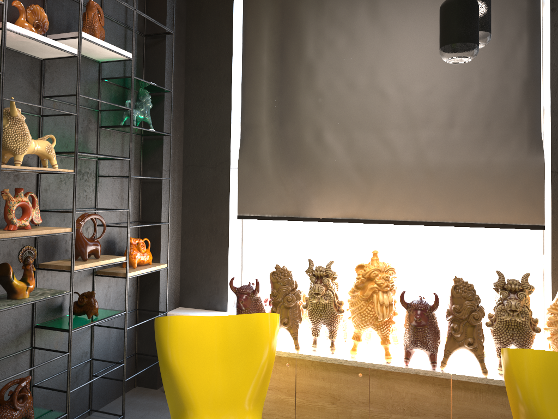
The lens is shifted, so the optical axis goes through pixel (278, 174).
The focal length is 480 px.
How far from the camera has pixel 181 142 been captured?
400cm

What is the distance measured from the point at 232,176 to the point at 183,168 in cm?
44

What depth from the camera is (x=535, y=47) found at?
126 inches

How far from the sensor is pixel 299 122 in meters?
3.67

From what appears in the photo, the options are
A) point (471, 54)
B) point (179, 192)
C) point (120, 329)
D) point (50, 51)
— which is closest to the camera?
point (50, 51)

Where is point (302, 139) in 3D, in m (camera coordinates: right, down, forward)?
(0.18, -0.27, 3.66)

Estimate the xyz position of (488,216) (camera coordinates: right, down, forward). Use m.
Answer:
(1.41, 0.28, 3.24)

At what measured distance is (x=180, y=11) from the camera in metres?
3.98

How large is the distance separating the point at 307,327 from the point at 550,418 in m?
1.78

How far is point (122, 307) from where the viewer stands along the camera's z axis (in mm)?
3572

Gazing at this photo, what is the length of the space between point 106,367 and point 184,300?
2.59 ft

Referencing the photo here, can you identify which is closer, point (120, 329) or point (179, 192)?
point (120, 329)

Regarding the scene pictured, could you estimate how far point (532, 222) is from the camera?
10.3ft

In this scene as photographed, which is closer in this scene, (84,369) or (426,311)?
(426,311)

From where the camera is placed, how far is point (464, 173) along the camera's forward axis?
3288 mm

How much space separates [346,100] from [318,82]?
0.26m

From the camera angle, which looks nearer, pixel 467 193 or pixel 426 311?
pixel 426 311

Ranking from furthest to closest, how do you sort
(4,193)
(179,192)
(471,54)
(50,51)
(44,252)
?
1. (471,54)
2. (179,192)
3. (44,252)
4. (50,51)
5. (4,193)

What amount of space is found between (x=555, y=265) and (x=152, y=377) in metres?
2.97

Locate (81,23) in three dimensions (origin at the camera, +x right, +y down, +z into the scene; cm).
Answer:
(-114, -87, 278)

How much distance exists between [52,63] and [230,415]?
225 centimetres

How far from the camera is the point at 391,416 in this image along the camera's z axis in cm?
280

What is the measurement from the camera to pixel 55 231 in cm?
261
